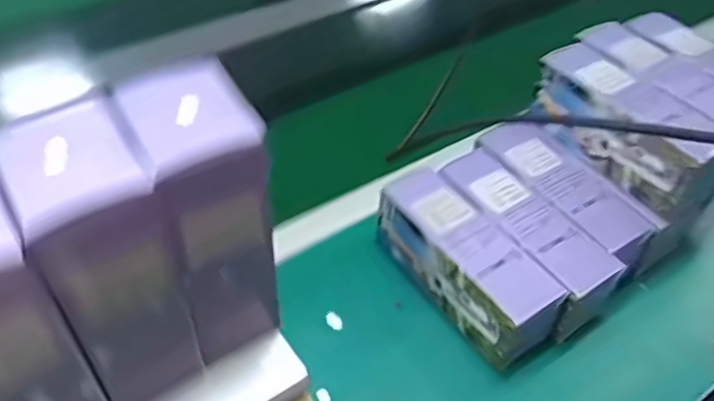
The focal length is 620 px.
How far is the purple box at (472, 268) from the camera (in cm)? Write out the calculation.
Edges: (387, 185), (542, 341)
Actual size ≈ 21.6 cm
Apparent size = √((542 − 387)² + (341 − 185)²) = 220 px
Depth = focal length × actual size / apparent size = 620 × 21.6 / 220 = 60.9 cm
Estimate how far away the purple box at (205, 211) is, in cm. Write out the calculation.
Edges: (164, 66), (258, 336)
Actual size ≈ 19.3 cm
Apparent size = √((258 − 164)² + (336 − 66)²) = 286 px
Depth = focal length × actual size / apparent size = 620 × 19.3 / 286 = 41.8 cm
